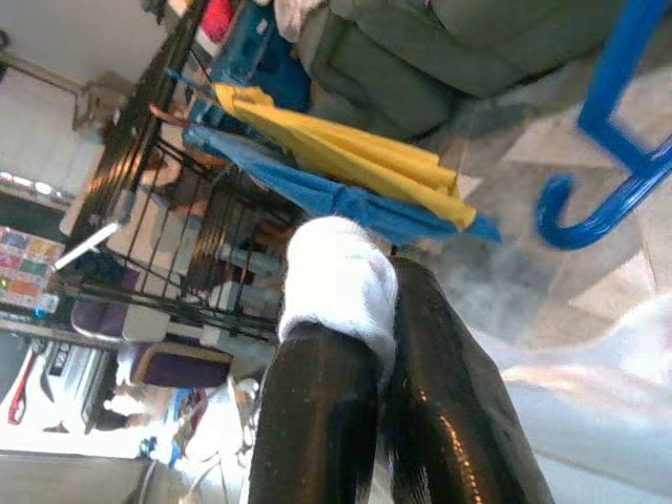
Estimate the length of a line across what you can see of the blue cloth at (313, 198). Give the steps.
Actual span ≈ 6.4 cm
Endpoints: (308, 213), (322, 177)
Span in pixels = √((322 − 308)² + (213 − 177)²) = 39 px
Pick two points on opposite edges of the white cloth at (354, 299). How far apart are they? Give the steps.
Actual span ≈ 1.8 cm
Endpoints: (285, 292), (394, 304)
Span in pixels = √((394 − 285)² + (304 − 292)²) = 110 px
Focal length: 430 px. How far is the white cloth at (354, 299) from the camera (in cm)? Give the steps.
Depth = focal length × actual span ÷ span in pixels = 430 × 1.8 ÷ 110 = 7.0 cm
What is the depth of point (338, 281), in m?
0.065
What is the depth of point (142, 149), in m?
0.728
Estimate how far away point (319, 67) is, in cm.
117.7
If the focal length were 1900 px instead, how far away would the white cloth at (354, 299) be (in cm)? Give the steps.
Depth = focal length × actual span ÷ span in pixels = 1900 × 1.8 ÷ 110 = 31.1 cm
